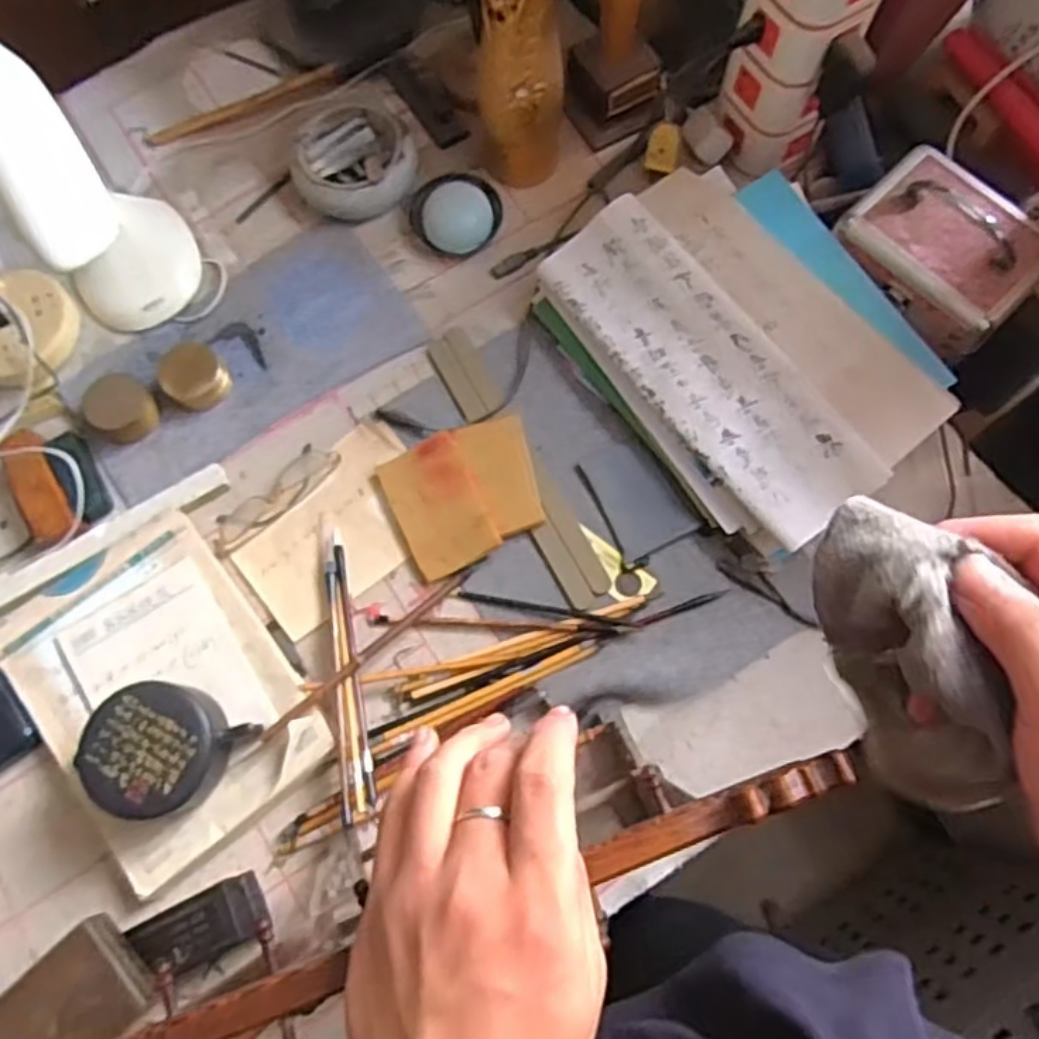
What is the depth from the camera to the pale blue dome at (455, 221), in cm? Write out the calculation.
Opposite edges: (408, 215), (503, 215)
Physical size across the line of sight: about 9.3 cm
Size in the image = 503 - 408 = 95 px
Focal length: about 790 px
Distance = focal length * physical size / size in the image = 790 * 9.3 / 95 = 77.3 cm
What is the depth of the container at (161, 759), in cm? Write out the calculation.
Opposite edges: (75, 752), (230, 752)
Physical size across the line of sight: about 12.0 cm
Size in the image = 230 - 75 = 155 px
Distance = focal length * physical size / size in the image = 790 * 12.0 / 155 = 61.2 cm
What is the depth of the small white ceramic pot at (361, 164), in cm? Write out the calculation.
Opposite edges: (289, 164), (419, 164)
Physical size across the line of sight: about 13.0 cm
Size in the image = 419 - 289 = 130 px
Distance = focal length * physical size / size in the image = 790 * 13.0 / 130 = 79.0 cm
